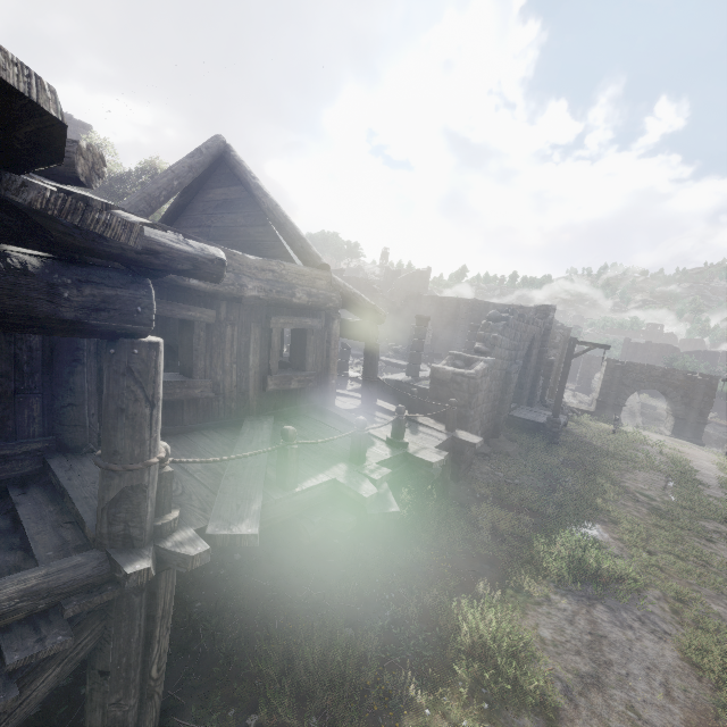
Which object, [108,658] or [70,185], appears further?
[70,185]

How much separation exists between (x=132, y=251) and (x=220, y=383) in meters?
3.74

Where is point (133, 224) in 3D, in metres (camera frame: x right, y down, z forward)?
(-1.23, -0.74, 1.94)

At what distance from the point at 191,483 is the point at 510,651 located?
16.0 feet

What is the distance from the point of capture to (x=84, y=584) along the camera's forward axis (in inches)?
112

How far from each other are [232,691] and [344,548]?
9.19 feet

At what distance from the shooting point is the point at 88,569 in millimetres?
2871

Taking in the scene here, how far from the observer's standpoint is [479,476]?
442 inches

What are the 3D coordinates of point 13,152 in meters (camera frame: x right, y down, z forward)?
(-1.77, -1.07, 1.84)

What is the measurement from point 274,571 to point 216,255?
5.17 m

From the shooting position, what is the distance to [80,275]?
2602 millimetres

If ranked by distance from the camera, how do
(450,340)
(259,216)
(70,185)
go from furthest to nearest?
(450,340)
(259,216)
(70,185)

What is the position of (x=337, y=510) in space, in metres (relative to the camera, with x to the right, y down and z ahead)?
(-0.37, 2.10, 5.20)

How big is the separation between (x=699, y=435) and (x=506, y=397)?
86.2ft

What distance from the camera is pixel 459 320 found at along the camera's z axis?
40.1 m

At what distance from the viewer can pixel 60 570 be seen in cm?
276

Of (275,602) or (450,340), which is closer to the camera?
(275,602)

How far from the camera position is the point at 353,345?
120ft

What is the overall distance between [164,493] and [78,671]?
2526 mm

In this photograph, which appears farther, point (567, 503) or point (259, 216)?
point (567, 503)

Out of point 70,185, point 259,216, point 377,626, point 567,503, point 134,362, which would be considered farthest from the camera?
point 567,503

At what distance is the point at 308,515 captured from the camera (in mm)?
5004

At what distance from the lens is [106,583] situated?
298 centimetres
